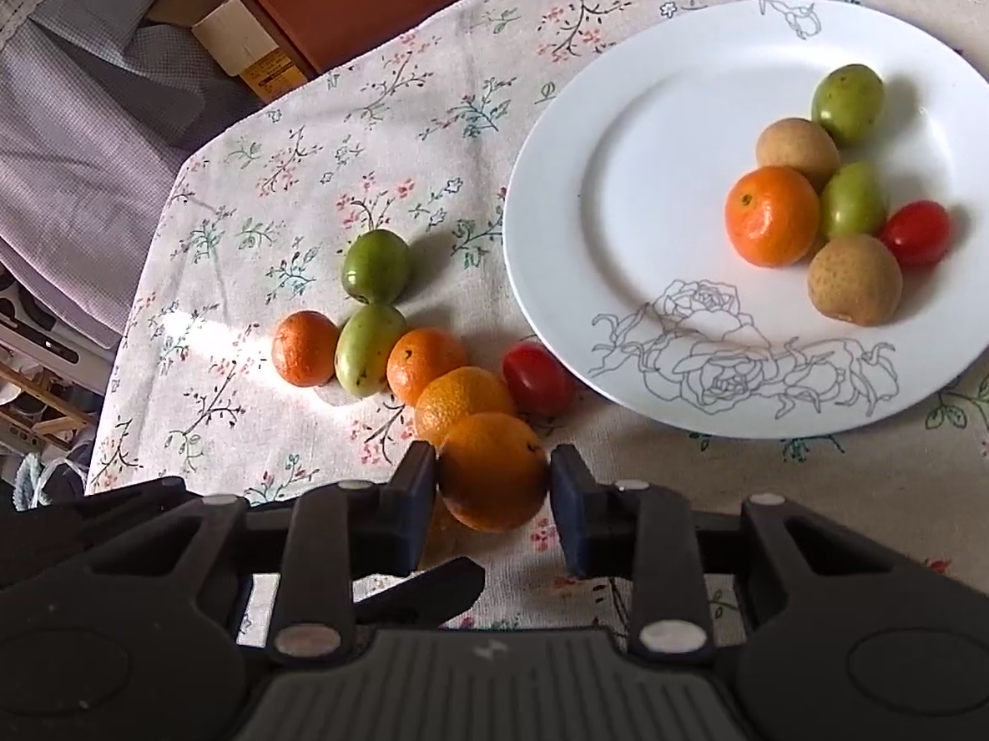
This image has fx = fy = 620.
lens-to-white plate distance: 238 millimetres
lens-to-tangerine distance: 137 millimetres
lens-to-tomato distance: 199 millimetres
